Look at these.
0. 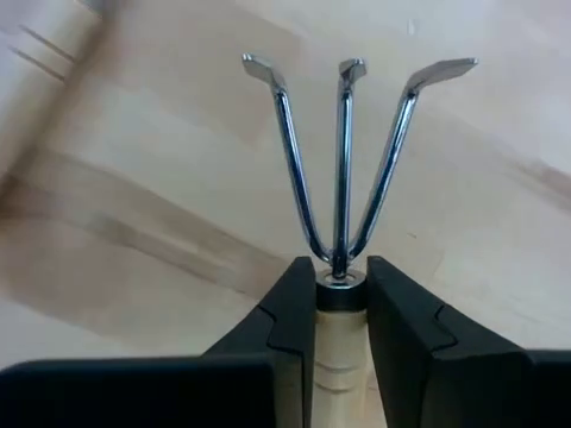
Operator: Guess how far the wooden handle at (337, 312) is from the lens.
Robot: 3.6 in.
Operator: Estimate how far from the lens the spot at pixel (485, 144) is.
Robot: 5.4 in.
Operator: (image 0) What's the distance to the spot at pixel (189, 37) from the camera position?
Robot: 5.3 in.
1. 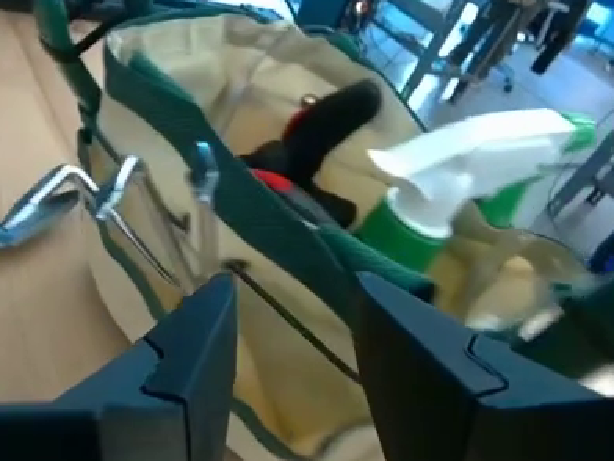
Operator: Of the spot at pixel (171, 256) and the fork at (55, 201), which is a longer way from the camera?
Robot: The fork at (55, 201).
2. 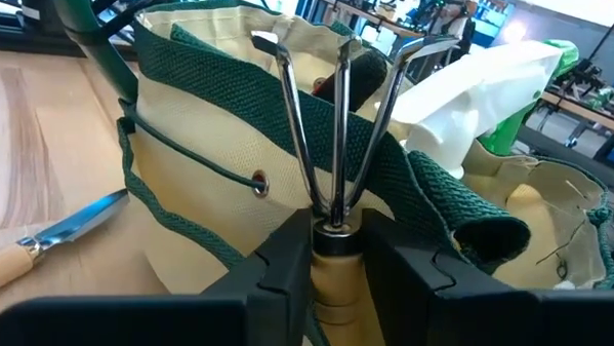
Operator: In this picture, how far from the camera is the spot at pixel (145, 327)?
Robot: 1.3 in.
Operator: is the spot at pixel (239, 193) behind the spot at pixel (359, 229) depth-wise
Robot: Yes.
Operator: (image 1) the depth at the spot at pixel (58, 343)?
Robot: 9.2 in.
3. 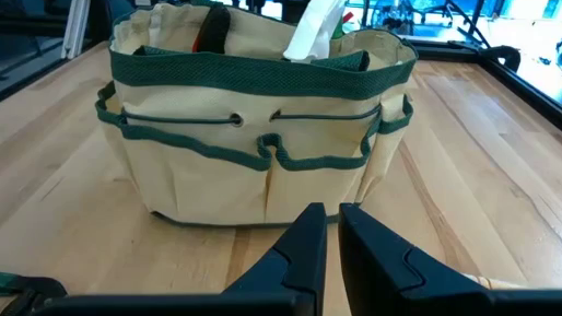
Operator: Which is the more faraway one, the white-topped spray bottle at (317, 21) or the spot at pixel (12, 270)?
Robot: The spot at pixel (12, 270).
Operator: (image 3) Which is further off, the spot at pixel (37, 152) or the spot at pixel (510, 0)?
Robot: The spot at pixel (510, 0).
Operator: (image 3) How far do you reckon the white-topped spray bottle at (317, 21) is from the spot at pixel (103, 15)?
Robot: 23.4 in.
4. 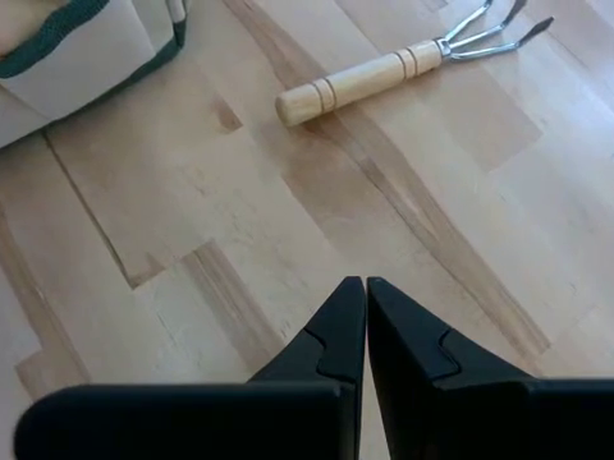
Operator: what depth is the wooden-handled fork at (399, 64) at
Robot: 8.2 in.
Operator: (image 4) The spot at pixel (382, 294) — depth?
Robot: 3.6 in.
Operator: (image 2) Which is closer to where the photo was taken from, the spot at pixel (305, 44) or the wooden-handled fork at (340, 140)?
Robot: The wooden-handled fork at (340, 140).
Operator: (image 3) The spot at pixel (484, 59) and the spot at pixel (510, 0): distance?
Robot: 152.4 in.
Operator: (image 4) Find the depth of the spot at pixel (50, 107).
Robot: 7.5 in.
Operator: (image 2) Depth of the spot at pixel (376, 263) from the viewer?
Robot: 3.5 in.
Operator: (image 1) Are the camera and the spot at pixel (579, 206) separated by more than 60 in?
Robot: Yes.
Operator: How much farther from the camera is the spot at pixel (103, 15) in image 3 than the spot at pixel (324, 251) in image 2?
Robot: 22.3 in.
